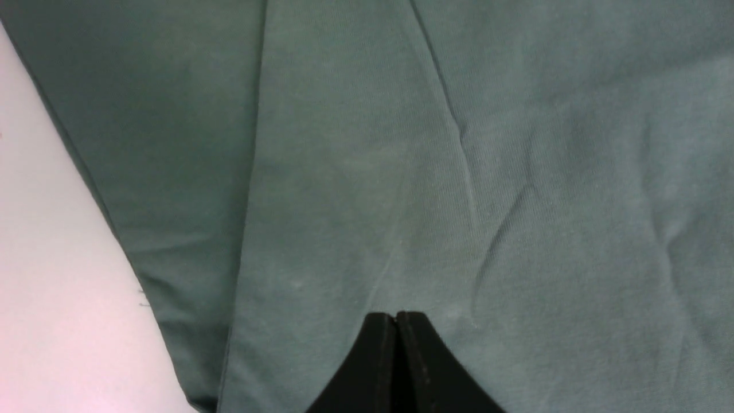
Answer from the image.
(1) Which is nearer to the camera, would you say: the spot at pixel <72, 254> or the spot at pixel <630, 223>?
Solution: The spot at pixel <630, 223>
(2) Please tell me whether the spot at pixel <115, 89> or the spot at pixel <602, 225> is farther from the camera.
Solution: The spot at pixel <115, 89>
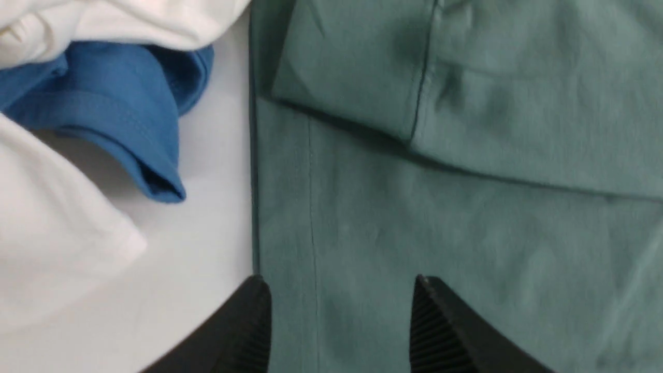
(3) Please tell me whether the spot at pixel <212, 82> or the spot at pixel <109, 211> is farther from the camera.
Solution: The spot at pixel <212, 82>
